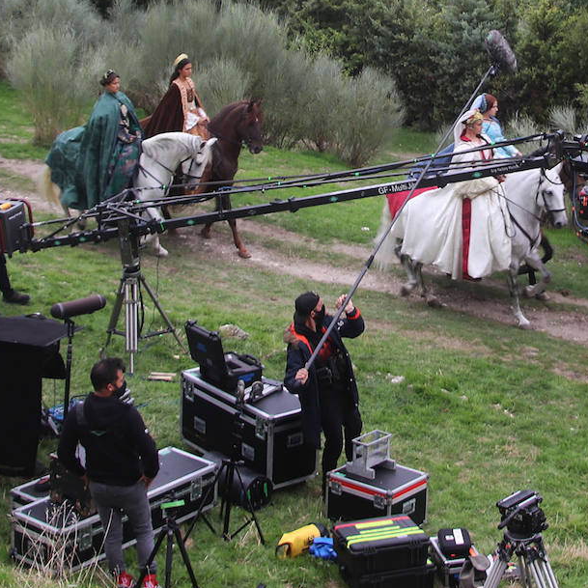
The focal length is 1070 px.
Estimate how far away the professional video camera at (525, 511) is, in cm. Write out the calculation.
Opposite edges: (498, 524), (547, 524)
Real size ~ 25.4 cm
Size in pixels = 547 - 498 = 49 px
Distance from the camera = focal length * real size / size in pixels = 1070 * 25.4 / 49 = 554.7 cm
